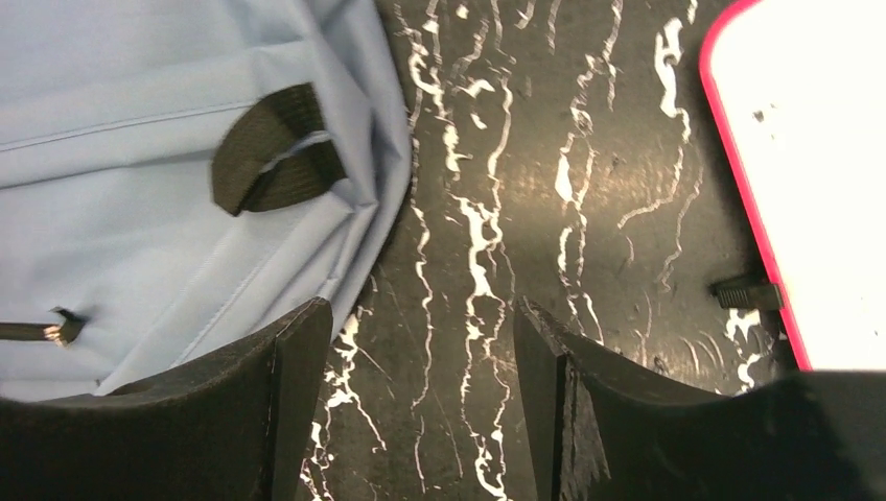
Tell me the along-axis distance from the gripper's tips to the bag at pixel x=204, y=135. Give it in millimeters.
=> 113
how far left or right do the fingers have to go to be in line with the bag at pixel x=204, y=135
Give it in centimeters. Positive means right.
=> -11.3
